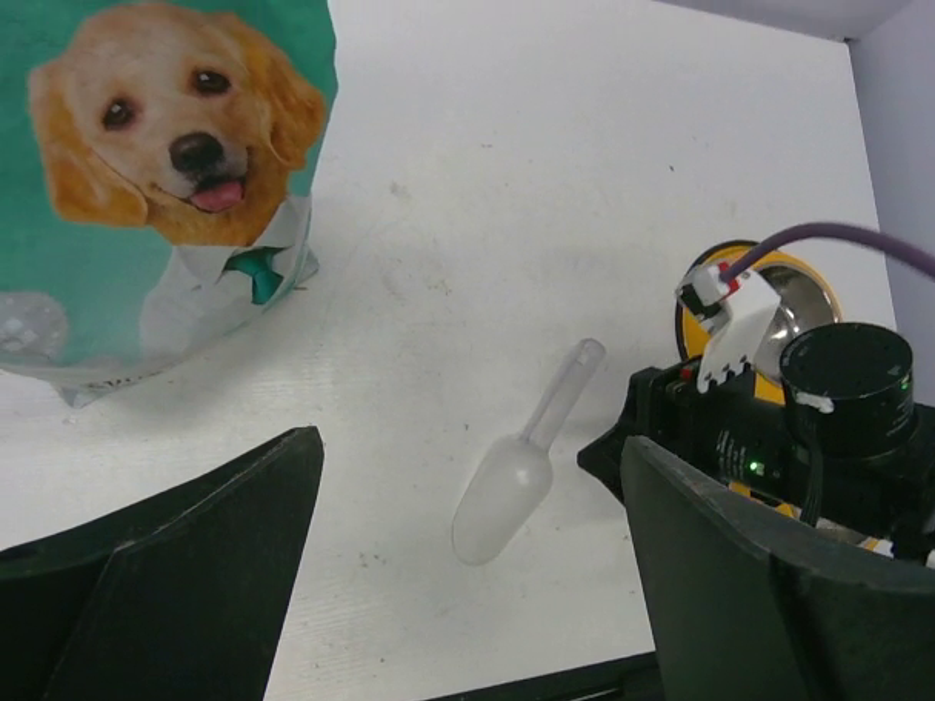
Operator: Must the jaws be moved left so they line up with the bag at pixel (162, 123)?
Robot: Yes
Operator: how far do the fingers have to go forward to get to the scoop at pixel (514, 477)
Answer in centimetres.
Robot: 19.4 cm
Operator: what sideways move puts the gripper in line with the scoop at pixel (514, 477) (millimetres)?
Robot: 25 mm to the right
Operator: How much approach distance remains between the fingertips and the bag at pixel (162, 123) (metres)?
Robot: 0.148 m
